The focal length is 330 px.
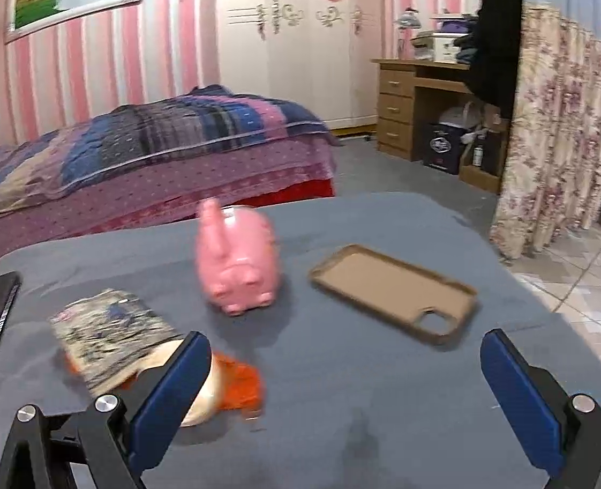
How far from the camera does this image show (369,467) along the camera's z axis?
16.0 centimetres

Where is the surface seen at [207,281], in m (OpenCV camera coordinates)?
(-0.078, 0.030, 0.269)

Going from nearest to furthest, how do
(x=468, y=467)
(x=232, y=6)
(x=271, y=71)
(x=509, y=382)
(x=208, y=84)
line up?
(x=509, y=382) < (x=468, y=467) < (x=232, y=6) < (x=271, y=71) < (x=208, y=84)

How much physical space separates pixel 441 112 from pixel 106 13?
2.91 m

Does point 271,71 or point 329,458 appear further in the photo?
point 271,71

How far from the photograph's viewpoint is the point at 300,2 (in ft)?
7.16

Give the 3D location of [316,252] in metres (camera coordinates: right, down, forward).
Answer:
(0.017, 0.008, 0.357)

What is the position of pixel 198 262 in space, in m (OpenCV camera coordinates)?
(-0.090, 0.016, 0.283)

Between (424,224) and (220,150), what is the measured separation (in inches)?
34.76

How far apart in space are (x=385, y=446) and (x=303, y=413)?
58 millimetres

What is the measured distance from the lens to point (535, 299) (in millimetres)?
258

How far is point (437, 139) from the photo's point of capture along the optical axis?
2.02m

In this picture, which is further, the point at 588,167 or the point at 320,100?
the point at 320,100

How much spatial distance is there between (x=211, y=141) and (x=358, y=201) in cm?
79.2

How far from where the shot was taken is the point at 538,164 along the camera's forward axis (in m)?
0.86

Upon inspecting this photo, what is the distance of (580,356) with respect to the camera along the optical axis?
19.1 centimetres

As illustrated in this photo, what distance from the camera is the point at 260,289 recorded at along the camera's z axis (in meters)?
0.27

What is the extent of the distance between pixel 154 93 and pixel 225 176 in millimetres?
2061

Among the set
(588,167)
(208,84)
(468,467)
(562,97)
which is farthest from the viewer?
(208,84)

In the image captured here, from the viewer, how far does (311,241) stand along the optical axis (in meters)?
0.37

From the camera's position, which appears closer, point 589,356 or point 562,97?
point 589,356

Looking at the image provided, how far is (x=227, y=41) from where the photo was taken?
2.11m

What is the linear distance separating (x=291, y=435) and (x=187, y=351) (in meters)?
0.13
